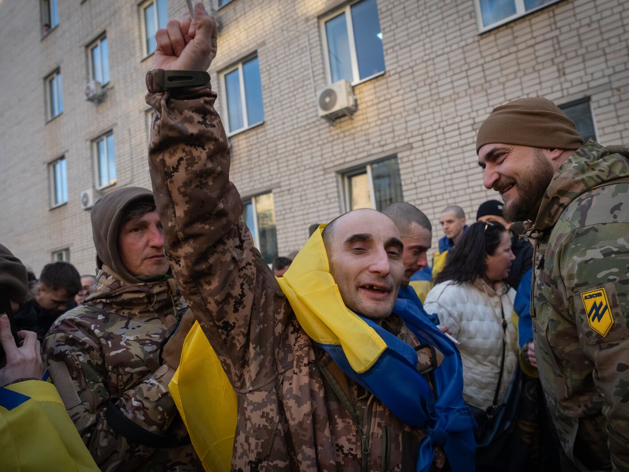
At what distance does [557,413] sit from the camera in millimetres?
1955

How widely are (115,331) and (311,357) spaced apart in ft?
2.88

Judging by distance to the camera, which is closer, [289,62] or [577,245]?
[577,245]

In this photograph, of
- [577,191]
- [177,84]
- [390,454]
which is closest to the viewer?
[177,84]

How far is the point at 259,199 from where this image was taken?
816 centimetres

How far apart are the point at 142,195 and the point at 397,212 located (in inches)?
78.1

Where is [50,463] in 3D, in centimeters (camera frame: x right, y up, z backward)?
(-75, -64, -120)

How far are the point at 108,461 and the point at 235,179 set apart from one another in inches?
279

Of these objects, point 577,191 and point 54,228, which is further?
point 54,228

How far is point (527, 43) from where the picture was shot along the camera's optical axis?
5.49 metres

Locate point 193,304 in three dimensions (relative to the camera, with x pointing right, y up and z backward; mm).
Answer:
(-388, -218, -1372)

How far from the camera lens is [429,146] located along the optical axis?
620 cm

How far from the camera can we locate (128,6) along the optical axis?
10.2 meters

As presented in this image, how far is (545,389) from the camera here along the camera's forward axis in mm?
2042

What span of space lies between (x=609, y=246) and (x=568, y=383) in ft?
2.05

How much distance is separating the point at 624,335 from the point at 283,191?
6.49 metres

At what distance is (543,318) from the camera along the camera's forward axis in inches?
74.1

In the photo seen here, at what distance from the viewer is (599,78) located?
16.5ft

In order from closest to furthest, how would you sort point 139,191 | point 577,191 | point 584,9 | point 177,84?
point 177,84 → point 577,191 → point 139,191 → point 584,9

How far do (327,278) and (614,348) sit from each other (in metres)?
1.02

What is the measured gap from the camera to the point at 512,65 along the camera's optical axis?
18.3 ft

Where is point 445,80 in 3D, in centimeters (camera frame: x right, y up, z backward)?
(183, 217, -606)

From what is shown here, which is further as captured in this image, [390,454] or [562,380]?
[562,380]
